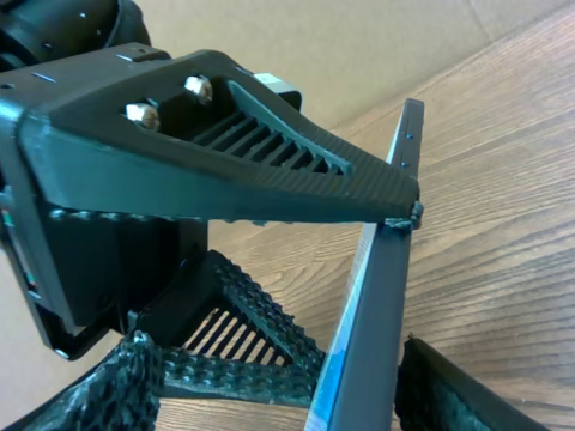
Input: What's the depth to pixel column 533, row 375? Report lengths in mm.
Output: Roughly 224 mm.
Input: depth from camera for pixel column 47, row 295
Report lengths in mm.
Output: About 108 mm.
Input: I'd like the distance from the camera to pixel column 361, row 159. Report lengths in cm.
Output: 9.1 cm, roughly.
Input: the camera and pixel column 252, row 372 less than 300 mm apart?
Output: Yes.
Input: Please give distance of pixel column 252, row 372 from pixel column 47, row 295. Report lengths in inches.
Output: Roughly 2.7 in in a straight line.
